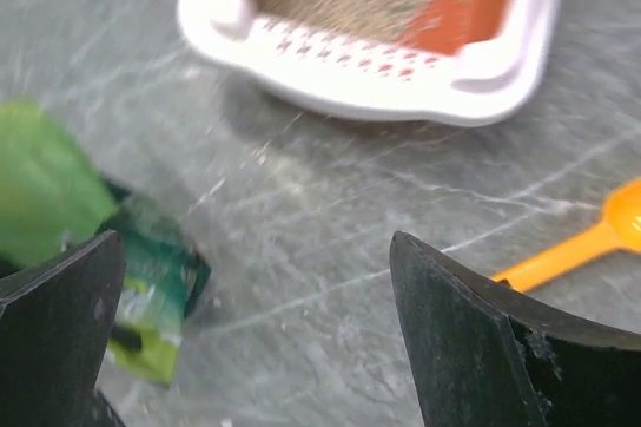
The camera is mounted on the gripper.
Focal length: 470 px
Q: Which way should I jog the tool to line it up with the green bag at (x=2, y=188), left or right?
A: Left.
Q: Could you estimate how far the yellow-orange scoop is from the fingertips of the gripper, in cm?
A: 36.8 cm.
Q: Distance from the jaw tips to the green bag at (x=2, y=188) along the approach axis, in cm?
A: 9.8 cm.
